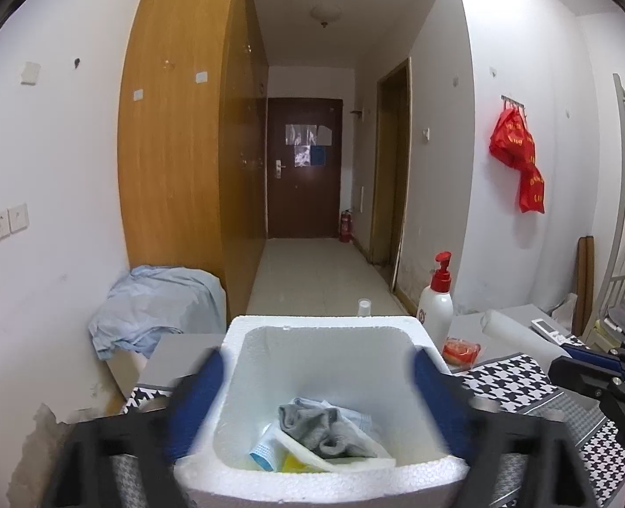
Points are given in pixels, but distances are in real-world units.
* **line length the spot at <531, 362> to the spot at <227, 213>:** 1.5m
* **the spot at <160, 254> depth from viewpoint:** 1.3m
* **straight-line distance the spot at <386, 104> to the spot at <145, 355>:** 2.8m
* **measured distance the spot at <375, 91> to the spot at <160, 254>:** 2.6m
